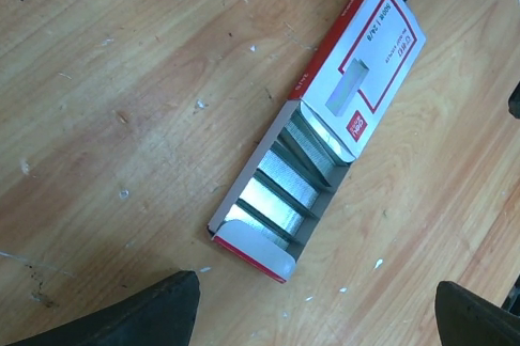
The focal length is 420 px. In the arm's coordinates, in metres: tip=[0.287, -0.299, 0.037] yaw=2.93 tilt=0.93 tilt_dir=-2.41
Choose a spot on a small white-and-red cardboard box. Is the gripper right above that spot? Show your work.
Small white-and-red cardboard box: at (271, 210)
Going straight down, the gripper lands at: (281, 273)
Error right in the image: about -0.004 m
Error up in the image: about 0.025 m
Image right, in the arm's axes = (cos(yaw), sin(yaw)) = (cos(2.93), sin(2.93)) = (-0.978, 0.210)
Image up, in the arm's axes = (-sin(yaw), cos(yaw)) = (-0.210, -0.978)
Move = error right * image right + error up * image up = -0.004 * (-0.978, 0.210) + 0.025 * (-0.210, -0.978) = (-0.001, -0.025) m
Goal = tip + move = (0.287, -0.299) + (-0.001, -0.025) = (0.286, -0.324) m
Length of the move = sqrt((-0.001)^2 + (-0.025)^2) = 0.025 m
Lined up (within 0.02 m)? 0.025 >= 0.02, so no
